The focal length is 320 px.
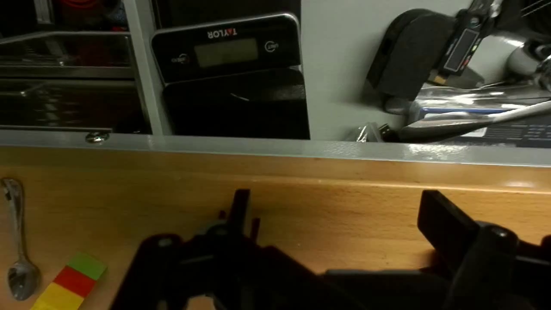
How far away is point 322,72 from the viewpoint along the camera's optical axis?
35.1cm

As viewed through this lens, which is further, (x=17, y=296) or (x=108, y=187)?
(x=17, y=296)

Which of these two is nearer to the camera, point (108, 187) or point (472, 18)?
point (108, 187)

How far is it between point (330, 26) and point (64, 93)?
36.2 cm

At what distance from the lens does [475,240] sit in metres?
0.110

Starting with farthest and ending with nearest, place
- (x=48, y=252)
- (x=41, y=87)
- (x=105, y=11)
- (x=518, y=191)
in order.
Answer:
(x=105, y=11), (x=41, y=87), (x=48, y=252), (x=518, y=191)

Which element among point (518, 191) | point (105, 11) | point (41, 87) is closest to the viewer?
point (518, 191)

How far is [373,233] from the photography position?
0.884 feet

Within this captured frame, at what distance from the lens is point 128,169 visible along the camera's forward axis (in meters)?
0.254

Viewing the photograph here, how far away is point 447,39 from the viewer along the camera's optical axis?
0.943 ft

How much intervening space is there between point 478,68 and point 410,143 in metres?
0.120

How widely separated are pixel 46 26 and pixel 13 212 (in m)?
1.042

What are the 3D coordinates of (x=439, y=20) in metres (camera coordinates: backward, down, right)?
(-0.282, -0.121, 0.145)

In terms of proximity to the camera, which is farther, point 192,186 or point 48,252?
point 48,252

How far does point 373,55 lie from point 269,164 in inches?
6.94

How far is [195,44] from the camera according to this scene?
1.017 feet

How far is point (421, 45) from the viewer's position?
292 millimetres

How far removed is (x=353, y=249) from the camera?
28.1 cm

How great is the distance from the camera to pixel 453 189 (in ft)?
0.792

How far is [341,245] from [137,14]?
11.00 inches

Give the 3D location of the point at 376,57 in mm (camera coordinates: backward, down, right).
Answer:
(-329, -103, 104)

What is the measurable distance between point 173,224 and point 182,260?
0.595ft

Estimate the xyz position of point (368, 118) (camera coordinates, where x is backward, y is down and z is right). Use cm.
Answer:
(-37.5, -4.6, 10.9)
